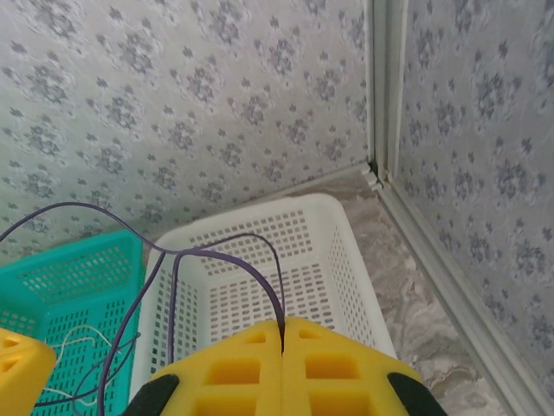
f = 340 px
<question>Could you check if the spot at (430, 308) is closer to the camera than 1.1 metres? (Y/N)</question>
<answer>Y.</answer>
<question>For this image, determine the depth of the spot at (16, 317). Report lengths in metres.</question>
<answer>0.512 metres.</answer>
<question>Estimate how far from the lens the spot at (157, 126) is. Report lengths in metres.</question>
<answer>0.487 metres.</answer>
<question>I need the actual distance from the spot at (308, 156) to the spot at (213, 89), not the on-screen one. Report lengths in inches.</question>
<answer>8.2 inches.</answer>
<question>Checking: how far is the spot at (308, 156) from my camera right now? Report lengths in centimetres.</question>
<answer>60.1 centimetres.</answer>
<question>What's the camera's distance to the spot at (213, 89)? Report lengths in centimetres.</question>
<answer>46.9 centimetres.</answer>
